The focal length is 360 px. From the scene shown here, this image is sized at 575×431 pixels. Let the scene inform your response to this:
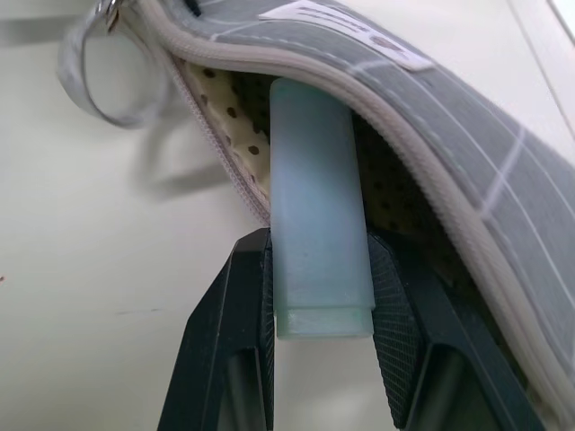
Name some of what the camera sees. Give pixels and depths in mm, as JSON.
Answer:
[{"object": "highlighter", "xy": [318, 206], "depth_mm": 84}]

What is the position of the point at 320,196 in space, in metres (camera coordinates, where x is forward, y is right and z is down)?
(0.085, 0.009, -0.005)

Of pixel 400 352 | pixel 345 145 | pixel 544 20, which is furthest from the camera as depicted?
pixel 544 20

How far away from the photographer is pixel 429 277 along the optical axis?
67mm

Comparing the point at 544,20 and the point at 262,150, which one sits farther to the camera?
the point at 544,20

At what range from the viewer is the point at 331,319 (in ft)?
0.250

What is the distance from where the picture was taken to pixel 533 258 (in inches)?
2.78

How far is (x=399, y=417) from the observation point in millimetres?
66

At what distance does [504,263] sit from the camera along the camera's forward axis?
0.068 metres

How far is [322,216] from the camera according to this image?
8.3 centimetres

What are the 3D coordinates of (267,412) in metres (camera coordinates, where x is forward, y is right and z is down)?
(0.065, -0.003, 0.037)

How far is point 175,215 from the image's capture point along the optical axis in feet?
0.453

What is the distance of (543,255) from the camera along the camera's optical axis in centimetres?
7.2

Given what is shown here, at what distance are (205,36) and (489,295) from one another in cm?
8.9

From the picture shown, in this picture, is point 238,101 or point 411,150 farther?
point 238,101

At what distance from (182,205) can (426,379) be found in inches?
4.24

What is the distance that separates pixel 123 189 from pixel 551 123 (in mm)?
273

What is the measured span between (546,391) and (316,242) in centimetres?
5.2
